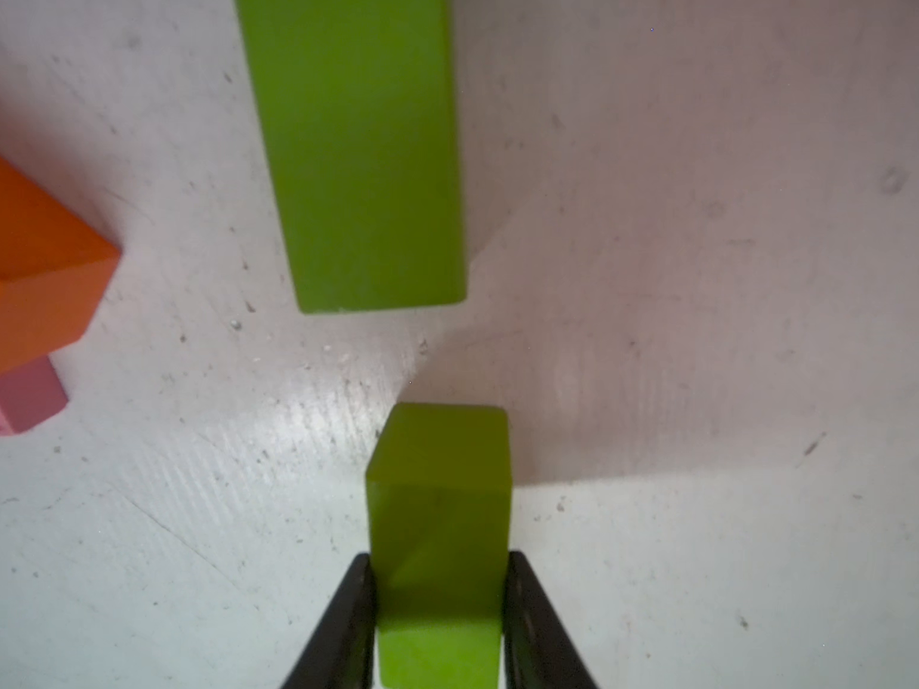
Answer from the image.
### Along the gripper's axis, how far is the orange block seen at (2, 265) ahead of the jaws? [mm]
10 mm

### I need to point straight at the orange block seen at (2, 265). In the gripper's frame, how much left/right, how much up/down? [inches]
3.3 in to the left, 2.6 in up

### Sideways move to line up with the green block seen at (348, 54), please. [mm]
14 mm to the left

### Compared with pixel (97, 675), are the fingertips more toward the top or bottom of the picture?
top

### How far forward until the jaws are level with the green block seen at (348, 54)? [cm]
0.5 cm

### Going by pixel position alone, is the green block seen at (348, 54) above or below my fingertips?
above

